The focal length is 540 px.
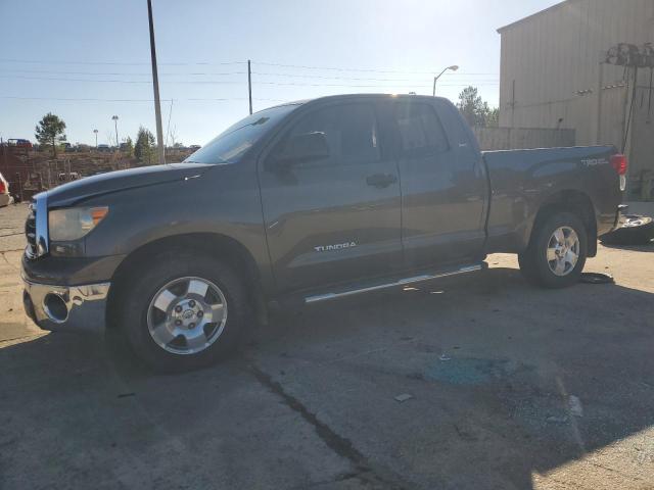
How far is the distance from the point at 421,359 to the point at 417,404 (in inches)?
28.8

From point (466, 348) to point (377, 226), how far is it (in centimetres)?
119

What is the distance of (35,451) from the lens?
2834 millimetres

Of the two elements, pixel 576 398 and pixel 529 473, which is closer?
pixel 529 473

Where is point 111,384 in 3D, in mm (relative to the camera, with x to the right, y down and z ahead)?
(-1456, 944, 3676)

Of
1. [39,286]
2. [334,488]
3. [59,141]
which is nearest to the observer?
[334,488]

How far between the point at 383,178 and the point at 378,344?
53.5 inches

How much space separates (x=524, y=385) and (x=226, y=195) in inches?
93.1

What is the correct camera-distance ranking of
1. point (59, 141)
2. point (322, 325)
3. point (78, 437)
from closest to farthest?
1. point (78, 437)
2. point (322, 325)
3. point (59, 141)

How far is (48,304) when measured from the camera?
11.8 ft

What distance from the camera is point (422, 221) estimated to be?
15.5ft

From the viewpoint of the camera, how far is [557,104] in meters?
25.5

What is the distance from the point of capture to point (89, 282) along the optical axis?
3.49 meters

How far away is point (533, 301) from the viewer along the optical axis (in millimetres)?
5418

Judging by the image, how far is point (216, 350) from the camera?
390 cm

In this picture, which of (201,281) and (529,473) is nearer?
(529,473)

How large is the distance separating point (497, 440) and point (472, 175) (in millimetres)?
2833

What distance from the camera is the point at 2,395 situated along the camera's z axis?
11.6 feet

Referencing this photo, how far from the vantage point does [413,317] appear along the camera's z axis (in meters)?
4.97

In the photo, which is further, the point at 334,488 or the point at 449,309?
the point at 449,309

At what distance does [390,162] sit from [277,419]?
240 cm

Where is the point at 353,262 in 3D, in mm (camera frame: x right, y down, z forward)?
(211, 145, 4402)

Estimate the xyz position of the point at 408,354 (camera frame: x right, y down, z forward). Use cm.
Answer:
(60, 82, 404)
